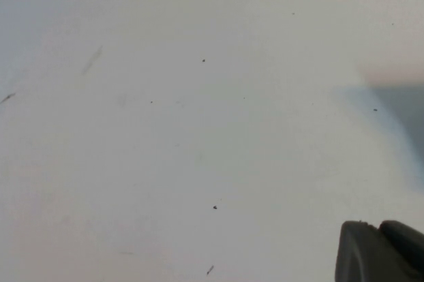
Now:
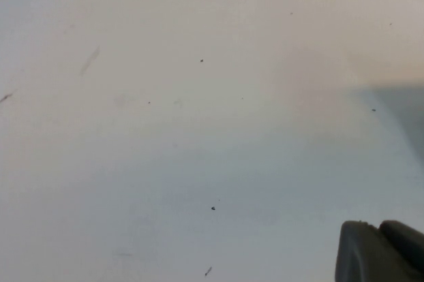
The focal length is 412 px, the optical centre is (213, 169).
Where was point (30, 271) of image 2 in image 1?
[33, 270]
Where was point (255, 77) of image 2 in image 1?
[256, 77]
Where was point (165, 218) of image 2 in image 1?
[167, 218]
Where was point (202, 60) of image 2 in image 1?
[203, 60]
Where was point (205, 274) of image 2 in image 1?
[207, 273]
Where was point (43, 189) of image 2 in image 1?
[46, 188]
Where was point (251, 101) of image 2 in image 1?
[253, 101]
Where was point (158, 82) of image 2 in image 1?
[160, 82]
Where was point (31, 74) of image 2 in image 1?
[33, 73]
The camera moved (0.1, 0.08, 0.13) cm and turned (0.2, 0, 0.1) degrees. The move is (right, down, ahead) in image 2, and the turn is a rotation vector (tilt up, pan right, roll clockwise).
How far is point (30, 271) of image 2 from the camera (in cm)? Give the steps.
In image 1: (33, 270)
Lens distortion: small
Corrected for the turn = (33, 270) rotated by (-0.2, 0, -0.1) degrees = (33, 272)
Parallax in x = 33 - 30 = 3 px, too small to triangulate
Depth ≈ 22.9 cm
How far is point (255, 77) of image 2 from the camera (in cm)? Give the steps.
In image 1: (256, 77)
Lens distortion: small
Corrected for the turn = (256, 77) rotated by (-0.2, 0, -0.1) degrees = (256, 78)
Parallax in x = 256 - 255 = 1 px, too small to triangulate
Depth ≈ 32.2 cm
